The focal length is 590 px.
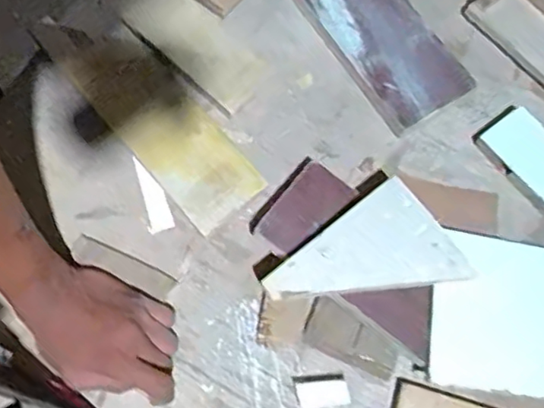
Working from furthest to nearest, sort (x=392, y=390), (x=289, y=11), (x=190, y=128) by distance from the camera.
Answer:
(x=289, y=11) > (x=190, y=128) > (x=392, y=390)

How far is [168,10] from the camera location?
2.022 feet

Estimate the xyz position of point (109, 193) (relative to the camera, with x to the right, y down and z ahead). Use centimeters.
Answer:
(-15.7, -1.0, 56.3)

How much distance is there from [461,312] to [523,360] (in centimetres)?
6.6

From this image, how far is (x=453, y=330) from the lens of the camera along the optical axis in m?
0.579

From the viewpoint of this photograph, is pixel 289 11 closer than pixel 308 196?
No

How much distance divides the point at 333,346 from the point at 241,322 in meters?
0.084

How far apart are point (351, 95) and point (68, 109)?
11.28 inches

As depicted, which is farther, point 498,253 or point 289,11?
point 289,11

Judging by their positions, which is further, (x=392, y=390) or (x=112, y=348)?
(x=392, y=390)

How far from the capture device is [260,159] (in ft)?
1.896

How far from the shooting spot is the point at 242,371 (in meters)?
0.520

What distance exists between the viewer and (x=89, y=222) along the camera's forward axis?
0.554 meters

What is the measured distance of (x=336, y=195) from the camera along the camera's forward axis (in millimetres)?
547

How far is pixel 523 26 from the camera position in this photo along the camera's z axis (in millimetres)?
629

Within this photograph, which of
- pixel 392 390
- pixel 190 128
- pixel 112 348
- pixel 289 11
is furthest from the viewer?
pixel 289 11

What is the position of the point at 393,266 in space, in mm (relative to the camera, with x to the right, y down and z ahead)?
(101, 52, 506)

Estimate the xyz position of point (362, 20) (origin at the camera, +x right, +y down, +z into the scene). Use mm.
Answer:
(91, -186, 613)

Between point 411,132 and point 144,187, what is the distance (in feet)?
0.872

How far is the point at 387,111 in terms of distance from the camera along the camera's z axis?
600 mm

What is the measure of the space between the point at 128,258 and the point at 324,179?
0.198 meters

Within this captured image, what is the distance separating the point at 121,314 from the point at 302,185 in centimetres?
20.2

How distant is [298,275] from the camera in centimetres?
49.6
